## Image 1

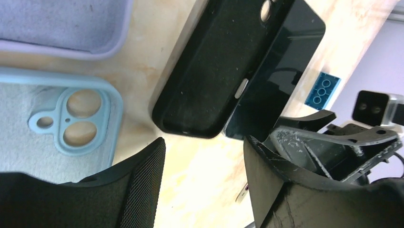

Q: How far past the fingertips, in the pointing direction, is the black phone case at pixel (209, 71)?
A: 0.042 metres
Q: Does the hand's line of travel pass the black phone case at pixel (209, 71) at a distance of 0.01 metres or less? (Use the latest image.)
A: nope
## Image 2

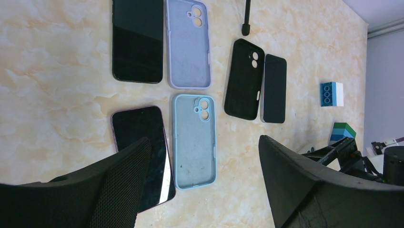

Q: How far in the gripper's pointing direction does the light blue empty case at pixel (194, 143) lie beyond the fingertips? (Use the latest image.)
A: 0.102 metres
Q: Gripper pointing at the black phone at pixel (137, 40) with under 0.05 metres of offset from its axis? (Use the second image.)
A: nope
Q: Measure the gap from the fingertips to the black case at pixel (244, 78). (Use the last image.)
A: 0.279 metres
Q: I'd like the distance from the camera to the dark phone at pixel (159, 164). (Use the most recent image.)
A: 0.303 metres
